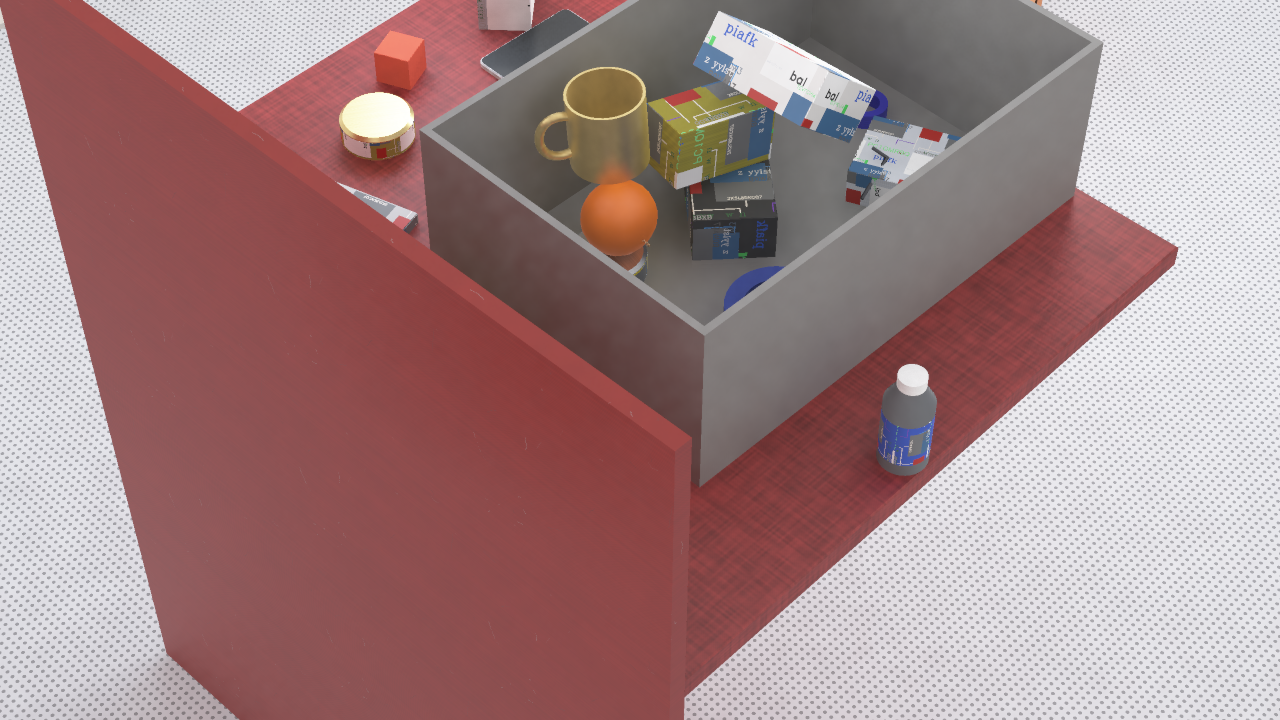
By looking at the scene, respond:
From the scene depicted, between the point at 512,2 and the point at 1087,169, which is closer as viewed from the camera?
the point at 512,2

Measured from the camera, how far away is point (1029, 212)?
8.205 feet

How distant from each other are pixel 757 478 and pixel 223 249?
574 millimetres

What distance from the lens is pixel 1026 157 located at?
7.934ft

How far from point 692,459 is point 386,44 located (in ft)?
2.338

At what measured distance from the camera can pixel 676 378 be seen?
7.206ft

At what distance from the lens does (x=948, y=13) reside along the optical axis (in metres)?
2.543

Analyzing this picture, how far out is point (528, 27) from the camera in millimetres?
2752

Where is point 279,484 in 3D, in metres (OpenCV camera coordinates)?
(-0.392, 0.136, 2.497)

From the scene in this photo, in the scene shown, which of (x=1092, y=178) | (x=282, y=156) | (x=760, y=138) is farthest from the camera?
(x=1092, y=178)

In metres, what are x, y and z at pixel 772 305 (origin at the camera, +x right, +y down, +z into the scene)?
(0.126, -0.052, 2.182)

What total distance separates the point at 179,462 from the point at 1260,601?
152.0cm

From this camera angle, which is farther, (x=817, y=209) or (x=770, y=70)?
(x=817, y=209)

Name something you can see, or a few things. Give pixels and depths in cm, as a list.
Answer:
- bottle (906,422): 223.0 cm
- can (377,126): 258.8 cm

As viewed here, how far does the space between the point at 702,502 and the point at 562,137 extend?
1.518 feet

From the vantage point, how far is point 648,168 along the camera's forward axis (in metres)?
2.589

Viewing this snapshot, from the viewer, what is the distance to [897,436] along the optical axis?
2249 millimetres

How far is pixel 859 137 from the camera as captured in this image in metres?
2.625
